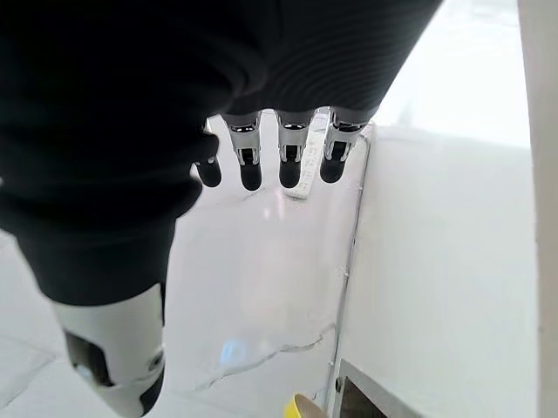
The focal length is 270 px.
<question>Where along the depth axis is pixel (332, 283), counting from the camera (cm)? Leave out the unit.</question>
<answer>67.2</answer>
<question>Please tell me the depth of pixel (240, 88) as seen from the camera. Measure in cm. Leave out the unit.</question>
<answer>6.3</answer>
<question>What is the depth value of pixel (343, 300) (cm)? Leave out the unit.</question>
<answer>65.8</answer>
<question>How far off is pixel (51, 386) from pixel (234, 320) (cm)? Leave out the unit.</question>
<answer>44.5</answer>
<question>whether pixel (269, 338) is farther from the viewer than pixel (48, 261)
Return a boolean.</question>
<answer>true</answer>
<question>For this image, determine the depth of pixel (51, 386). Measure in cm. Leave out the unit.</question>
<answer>63.6</answer>
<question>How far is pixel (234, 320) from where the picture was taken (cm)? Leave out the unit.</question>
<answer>66.7</answer>
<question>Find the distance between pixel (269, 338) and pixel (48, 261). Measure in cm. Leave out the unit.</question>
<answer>65.9</answer>
